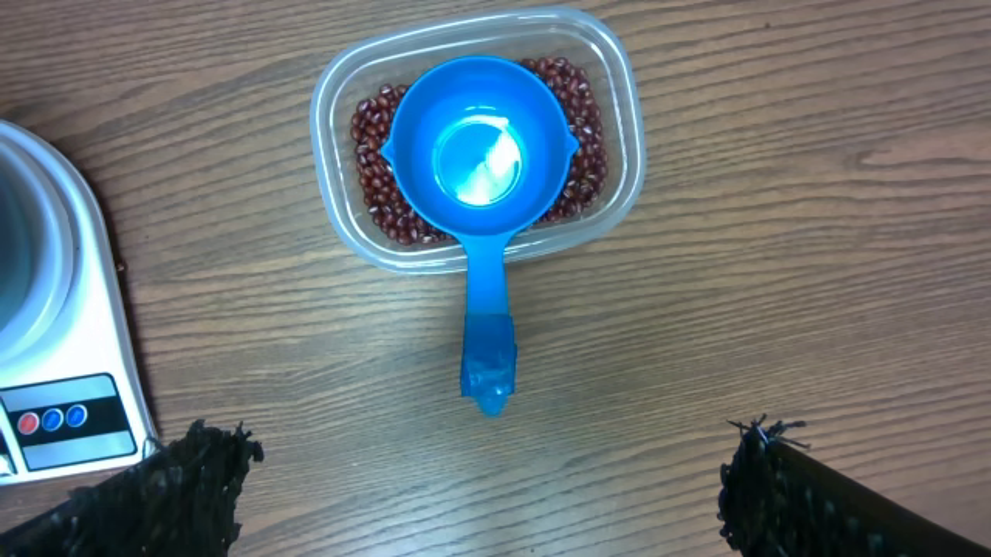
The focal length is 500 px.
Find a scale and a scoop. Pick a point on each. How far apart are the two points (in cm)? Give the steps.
Scale: at (78, 430), depth ≈ 30.1 cm
Scoop: at (480, 147), depth ≈ 27.5 cm
Difference across the image ≈ 29.5 cm
Depth difference = 30.1 - 27.5 = 2.6 cm
Distance = sqrt(difference across the image^2 + depth difference^2) = sqrt(29.5^2 + 2.6^2) = 29.6 cm
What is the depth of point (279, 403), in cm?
32.1
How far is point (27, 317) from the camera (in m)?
0.273
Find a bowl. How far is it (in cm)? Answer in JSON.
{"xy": [545, 31], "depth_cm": 24.2}
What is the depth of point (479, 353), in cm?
24.0
